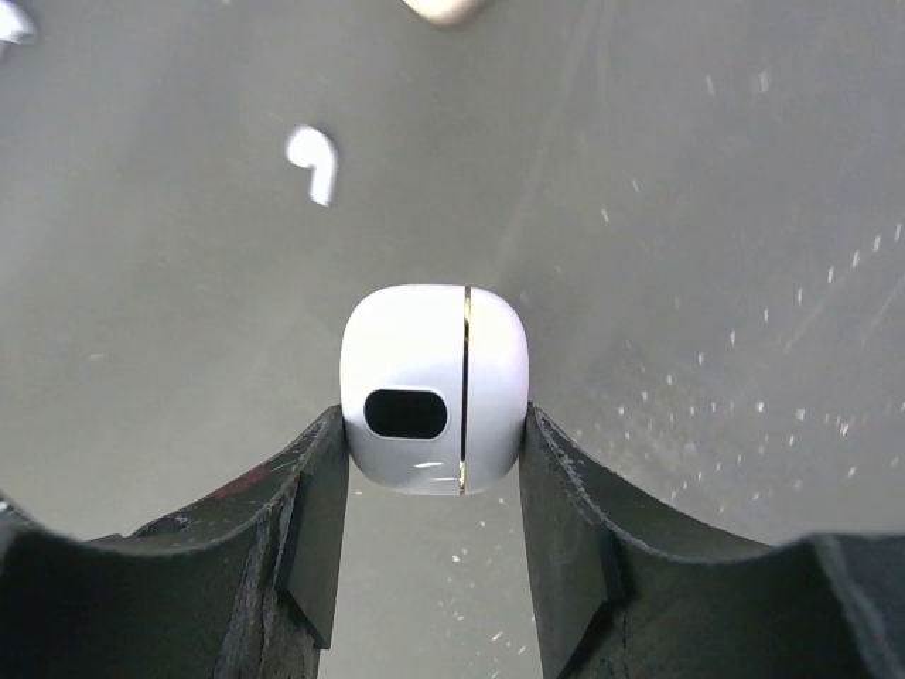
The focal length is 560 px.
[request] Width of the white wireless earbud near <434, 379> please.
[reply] 4.2 cm
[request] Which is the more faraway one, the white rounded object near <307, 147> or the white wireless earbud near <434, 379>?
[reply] the white rounded object
